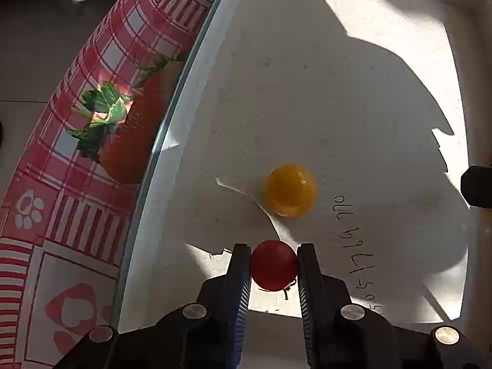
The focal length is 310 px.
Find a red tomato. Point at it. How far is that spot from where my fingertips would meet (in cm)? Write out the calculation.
Where the fingertips would meet: at (274, 254), depth ≈ 13.1 cm
Red tomato: at (272, 261), depth ≈ 11.5 cm
Ahead = object depth − fingertip depth = 11.5 − 13.1 = -1.6 cm
Right of the fingertips ≈ -0.1 cm
Down from the fingertips ≈ -0.1 cm
Total distance = √(ahead² + right² + down²) = √((-1.6)² + (-0.1)² + (-0.1)²) = 1.6 cm
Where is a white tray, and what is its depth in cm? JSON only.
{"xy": [356, 61], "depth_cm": 18.1}
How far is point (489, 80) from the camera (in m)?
0.189
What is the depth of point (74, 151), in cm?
12.8
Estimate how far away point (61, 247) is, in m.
0.122
